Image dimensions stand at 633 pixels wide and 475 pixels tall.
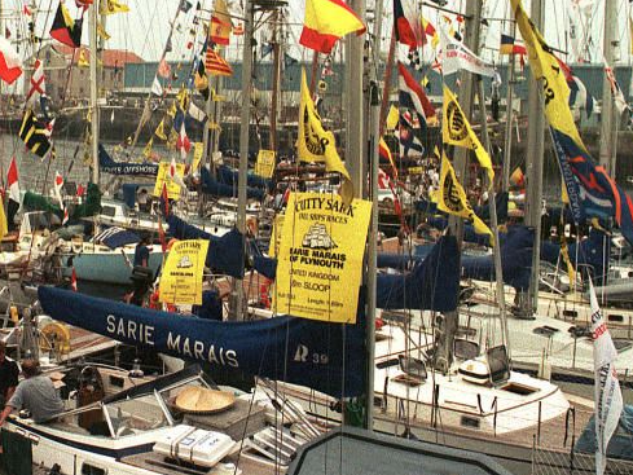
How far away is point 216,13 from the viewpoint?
18.3 m

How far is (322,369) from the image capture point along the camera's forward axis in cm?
953

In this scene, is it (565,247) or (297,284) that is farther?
(565,247)

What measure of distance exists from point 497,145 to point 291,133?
88.7ft

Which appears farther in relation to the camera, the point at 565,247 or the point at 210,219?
the point at 210,219

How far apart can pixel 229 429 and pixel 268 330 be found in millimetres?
2536

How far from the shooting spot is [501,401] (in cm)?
1366

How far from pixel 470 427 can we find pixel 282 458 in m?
3.67

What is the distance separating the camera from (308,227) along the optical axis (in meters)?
8.80

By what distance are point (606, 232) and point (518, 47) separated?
584 cm

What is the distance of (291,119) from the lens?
7573cm

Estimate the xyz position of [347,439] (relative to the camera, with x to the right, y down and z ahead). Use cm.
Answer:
(34, 233, 952)

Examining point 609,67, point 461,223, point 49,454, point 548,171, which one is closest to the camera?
point 49,454

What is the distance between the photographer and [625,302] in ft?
72.8

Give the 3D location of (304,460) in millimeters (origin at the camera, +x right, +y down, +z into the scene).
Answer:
(-152, 2535, 9346)

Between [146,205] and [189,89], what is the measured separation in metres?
8.55

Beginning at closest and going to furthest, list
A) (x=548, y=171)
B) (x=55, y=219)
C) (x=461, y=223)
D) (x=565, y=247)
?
(x=461, y=223) < (x=565, y=247) < (x=55, y=219) < (x=548, y=171)

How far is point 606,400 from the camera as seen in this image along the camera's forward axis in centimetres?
876

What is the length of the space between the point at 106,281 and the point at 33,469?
1617 cm

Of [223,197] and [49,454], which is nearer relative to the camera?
[49,454]

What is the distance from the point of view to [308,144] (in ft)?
34.9

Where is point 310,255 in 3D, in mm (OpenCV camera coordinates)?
(-83, 195, 8873)

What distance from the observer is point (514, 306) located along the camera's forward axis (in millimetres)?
19589
